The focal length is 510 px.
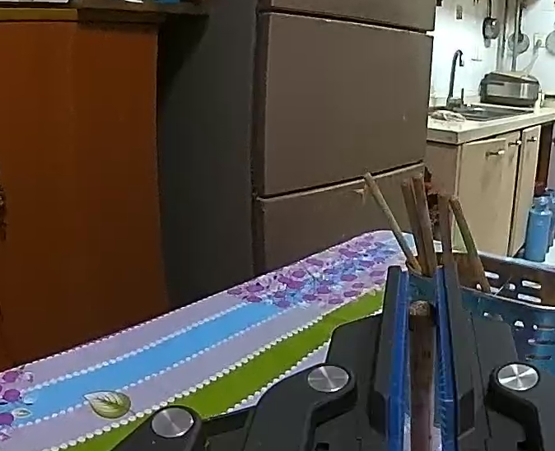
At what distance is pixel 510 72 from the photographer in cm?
308.8

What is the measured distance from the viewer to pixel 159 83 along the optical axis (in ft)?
3.965

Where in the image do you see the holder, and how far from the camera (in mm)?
[544, 318], 320 mm

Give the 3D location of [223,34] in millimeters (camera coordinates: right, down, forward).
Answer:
(-122, -375, 978)

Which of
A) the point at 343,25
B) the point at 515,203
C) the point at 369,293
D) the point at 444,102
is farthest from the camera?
the point at 444,102

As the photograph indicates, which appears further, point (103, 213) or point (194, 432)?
point (103, 213)

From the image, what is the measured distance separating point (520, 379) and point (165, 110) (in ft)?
3.961

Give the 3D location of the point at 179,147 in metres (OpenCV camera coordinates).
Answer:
(-0.233, -0.173, 1.173)

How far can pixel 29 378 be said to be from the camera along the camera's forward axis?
460 mm

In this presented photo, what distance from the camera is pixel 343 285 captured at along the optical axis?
0.689 metres

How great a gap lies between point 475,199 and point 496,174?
207mm

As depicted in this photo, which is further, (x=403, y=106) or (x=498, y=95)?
(x=498, y=95)

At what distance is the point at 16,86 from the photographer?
0.806 meters

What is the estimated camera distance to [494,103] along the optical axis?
285.1cm

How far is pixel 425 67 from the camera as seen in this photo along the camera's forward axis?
120.9 centimetres

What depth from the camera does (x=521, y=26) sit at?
2962 millimetres

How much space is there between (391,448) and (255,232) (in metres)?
0.940

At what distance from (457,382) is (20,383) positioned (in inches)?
19.32
